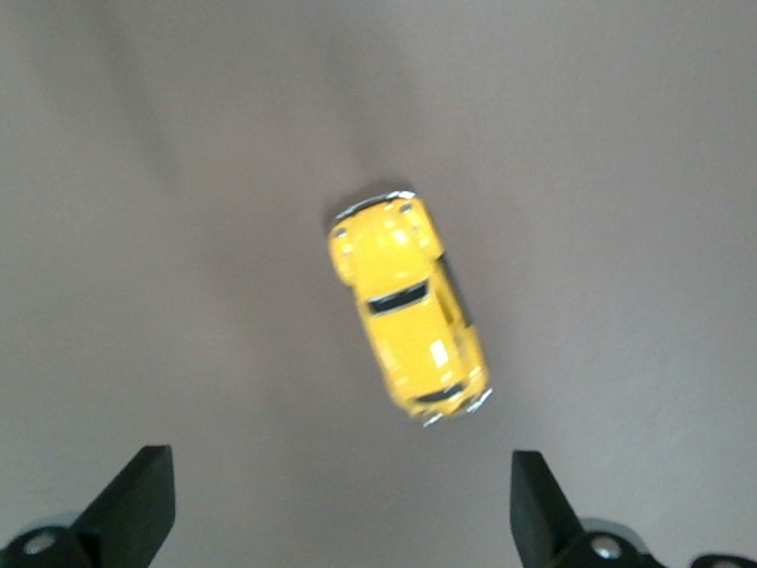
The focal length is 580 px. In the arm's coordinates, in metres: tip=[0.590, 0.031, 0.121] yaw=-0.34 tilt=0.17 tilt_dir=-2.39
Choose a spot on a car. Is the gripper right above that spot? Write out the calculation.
Car: at (408, 306)
Spot straight below the gripper: (374, 335)
Gap right in the picture ≈ 0.015 m
Gap up in the picture ≈ 0.014 m
Picture right, in the arm's axes = (cos(yaw), sin(yaw)) = (cos(-0.34), sin(-0.34)) = (0.943, -0.333)
Picture up, in the arm's axes = (-sin(yaw), cos(yaw)) = (0.333, 0.943)
Move = gap right * picture right + gap up * picture up = 0.015 * (0.943, -0.333) + 0.014 * (0.333, 0.943) = (0.019, 0.008) m
Goal = tip + move = (0.590, 0.031) + (0.019, 0.008) = (0.609, 0.039) m
Length of the move = sqrt(0.019^2 + 0.008^2) = 0.021 m
Lined up (within 0.02 m)? 0.021 >= 0.02, so no
